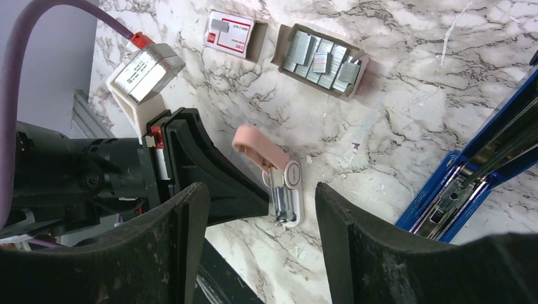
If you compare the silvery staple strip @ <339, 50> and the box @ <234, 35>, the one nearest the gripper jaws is the silvery staple strip.
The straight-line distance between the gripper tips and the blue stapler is 11 centimetres.
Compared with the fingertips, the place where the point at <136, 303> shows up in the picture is lower.
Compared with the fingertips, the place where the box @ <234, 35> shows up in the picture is higher.
